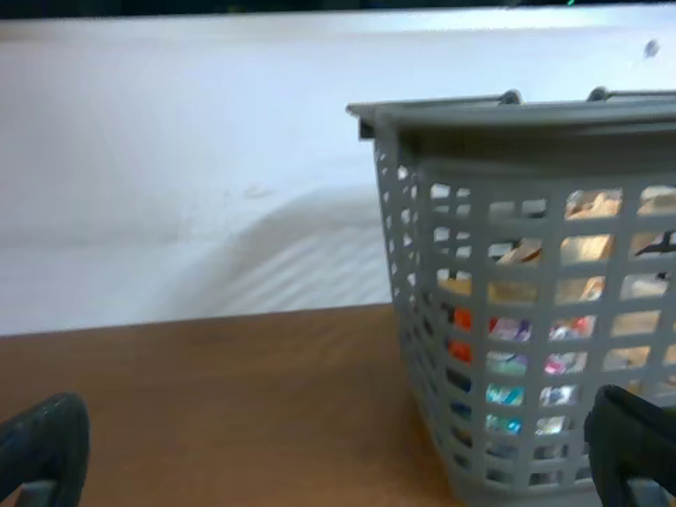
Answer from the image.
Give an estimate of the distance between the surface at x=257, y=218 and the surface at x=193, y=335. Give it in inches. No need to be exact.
About 7 inches apart.
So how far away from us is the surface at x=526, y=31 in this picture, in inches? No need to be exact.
Around 22 inches.
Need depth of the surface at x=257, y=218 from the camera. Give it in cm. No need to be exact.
I'd say 61 centimetres.
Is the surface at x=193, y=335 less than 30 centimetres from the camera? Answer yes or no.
No
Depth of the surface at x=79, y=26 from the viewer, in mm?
The surface at x=79, y=26 sits about 530 millimetres away.
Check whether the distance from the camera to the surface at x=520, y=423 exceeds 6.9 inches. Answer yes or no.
Yes
